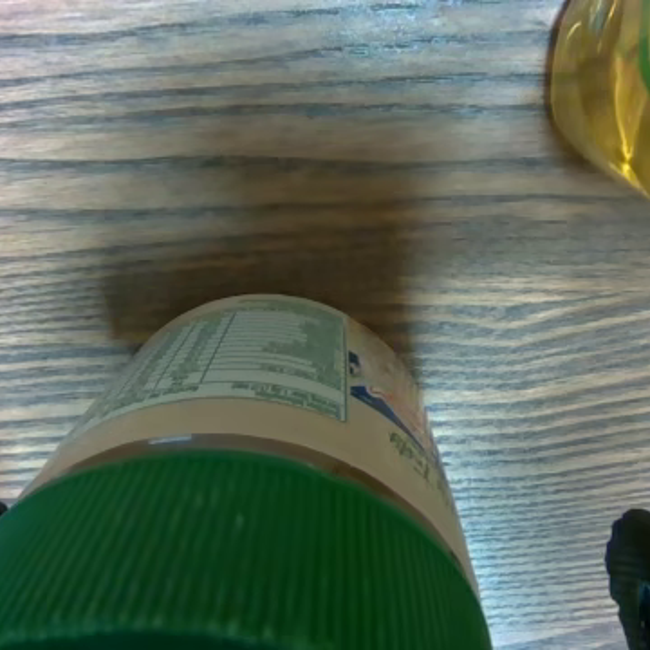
The distance separating the jar at pixel 253,434 from the fingertips is 1.4 in.
